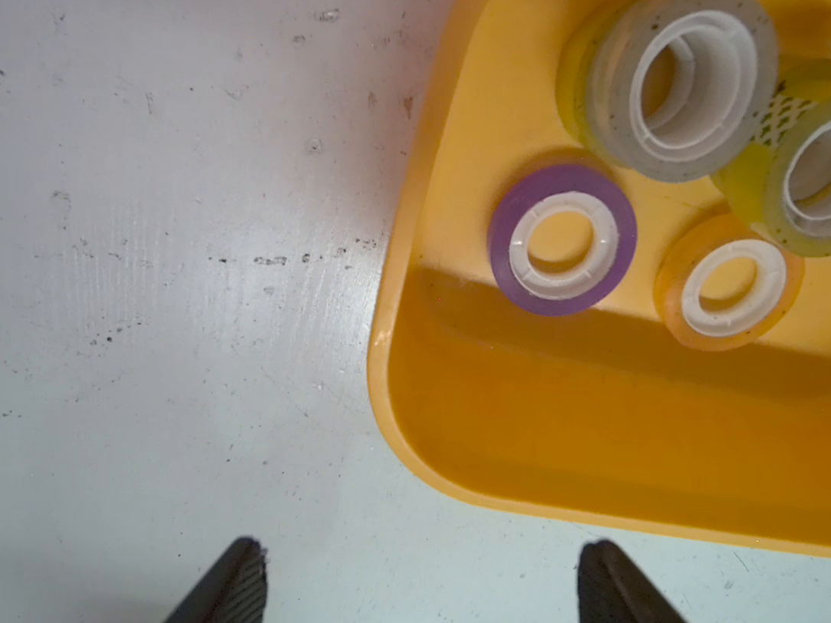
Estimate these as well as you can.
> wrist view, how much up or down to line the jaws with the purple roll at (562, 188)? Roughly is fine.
up 3cm
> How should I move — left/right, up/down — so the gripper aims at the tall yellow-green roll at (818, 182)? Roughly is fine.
right 13cm and up 4cm
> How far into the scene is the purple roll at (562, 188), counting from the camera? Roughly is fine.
18cm
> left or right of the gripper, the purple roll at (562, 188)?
right
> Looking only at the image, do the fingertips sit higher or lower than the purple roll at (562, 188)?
lower
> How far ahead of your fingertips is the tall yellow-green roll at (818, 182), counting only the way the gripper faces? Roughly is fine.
10cm
